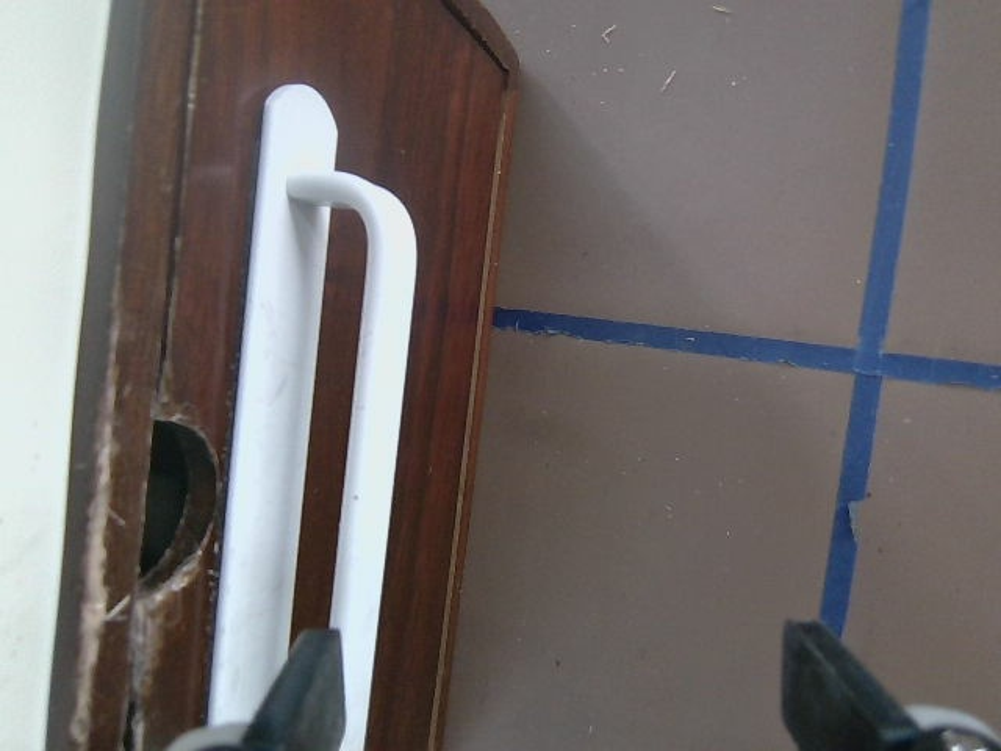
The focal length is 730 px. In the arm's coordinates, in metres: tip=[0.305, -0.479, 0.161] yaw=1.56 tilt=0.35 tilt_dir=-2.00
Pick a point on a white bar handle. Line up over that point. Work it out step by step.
White bar handle: pixel (301, 132)
Going straight down, the gripper lands at: (655, 523)
Error right in the picture ≈ -0.060 m
Error up in the picture ≈ 0.120 m
Picture right, in the arm's axes = (cos(yaw), sin(yaw)) = (cos(1.56), sin(1.56)) = (0.011, 1.000)
Picture up, in the arm's axes = (-sin(yaw), cos(yaw)) = (-1.000, 0.011)
Move = error right × picture right + error up × picture up = -0.060 × (0.011, 1.000) + 0.120 × (-1.000, 0.011) = (-0.121, -0.059) m
New position = tip + move = (0.305, -0.479) + (-0.121, -0.059) = (0.184, -0.538) m
Distance to move = √((-0.121)² + (-0.059)²) = 0.135 m
Lined up already (within 0.02 m)? 0.135 ≥ 0.02, so no
